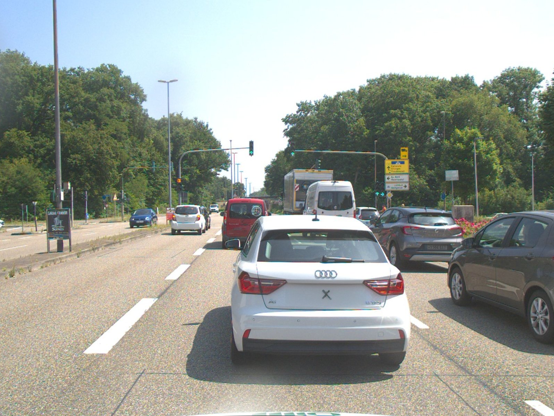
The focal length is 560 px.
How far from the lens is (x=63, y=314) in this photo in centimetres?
784

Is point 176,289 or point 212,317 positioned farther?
point 176,289

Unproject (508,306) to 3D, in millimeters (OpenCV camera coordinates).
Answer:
(3165, 1283, 7730)

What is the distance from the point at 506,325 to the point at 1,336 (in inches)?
250

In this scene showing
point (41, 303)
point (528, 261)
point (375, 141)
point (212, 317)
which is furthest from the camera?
point (375, 141)

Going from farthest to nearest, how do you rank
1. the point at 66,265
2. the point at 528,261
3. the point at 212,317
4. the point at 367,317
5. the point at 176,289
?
the point at 66,265 > the point at 176,289 > the point at 212,317 > the point at 528,261 > the point at 367,317

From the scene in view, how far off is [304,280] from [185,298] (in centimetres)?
492

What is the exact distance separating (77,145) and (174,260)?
68848 mm

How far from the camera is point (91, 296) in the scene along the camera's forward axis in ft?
30.7

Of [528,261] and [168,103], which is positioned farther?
[168,103]

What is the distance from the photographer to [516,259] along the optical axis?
7324 mm

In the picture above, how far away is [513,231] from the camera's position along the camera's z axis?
25.2 feet

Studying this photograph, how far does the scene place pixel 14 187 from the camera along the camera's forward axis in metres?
72.5

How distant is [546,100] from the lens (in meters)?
25.0

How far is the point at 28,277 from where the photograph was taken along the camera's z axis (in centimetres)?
1163

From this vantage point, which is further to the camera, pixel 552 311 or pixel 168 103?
pixel 168 103

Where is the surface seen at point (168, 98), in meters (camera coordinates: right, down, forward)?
(-8.08, -7.74, 41.39)

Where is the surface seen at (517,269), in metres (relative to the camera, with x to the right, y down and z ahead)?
(3.07, 0.75, 7.20)

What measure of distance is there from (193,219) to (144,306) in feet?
68.6

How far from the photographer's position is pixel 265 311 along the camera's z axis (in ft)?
15.9

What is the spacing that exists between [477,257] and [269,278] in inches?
185

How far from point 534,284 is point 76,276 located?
9.04m

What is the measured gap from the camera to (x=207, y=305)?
28.1 ft
